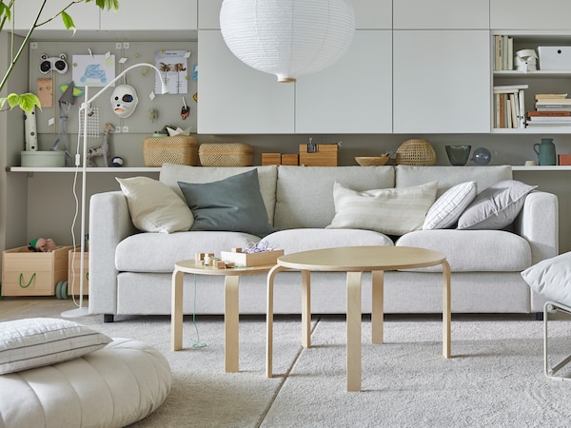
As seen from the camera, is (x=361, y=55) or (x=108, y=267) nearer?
(x=108, y=267)

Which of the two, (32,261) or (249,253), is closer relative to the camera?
(249,253)

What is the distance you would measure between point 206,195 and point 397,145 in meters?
1.63

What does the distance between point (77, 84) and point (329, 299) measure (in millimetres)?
2706

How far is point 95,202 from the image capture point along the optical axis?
380 centimetres

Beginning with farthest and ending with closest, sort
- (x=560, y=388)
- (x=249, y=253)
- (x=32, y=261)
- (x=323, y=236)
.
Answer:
(x=32, y=261)
(x=323, y=236)
(x=249, y=253)
(x=560, y=388)

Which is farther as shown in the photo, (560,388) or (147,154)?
(147,154)

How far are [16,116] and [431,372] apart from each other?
366 cm

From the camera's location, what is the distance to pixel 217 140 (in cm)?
523

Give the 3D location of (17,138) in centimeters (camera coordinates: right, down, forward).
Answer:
(-192, -54, 508)

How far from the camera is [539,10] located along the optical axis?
4.79 m

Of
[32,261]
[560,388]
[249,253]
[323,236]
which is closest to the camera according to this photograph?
[560,388]

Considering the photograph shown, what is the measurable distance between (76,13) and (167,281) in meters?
2.21

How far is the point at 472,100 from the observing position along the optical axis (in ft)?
15.7

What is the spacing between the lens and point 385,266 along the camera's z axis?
2.50 metres

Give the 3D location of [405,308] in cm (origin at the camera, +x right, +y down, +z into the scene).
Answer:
(63, 50, 373)

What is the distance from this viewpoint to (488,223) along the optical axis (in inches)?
152

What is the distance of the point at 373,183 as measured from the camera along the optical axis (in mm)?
4469

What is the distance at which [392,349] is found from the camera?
3.12 metres

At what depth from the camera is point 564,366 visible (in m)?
2.80

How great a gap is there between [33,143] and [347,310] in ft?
11.4

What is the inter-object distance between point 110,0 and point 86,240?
3.26 metres

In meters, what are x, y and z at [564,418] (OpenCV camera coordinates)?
(0.85, 0.62, 2.15)
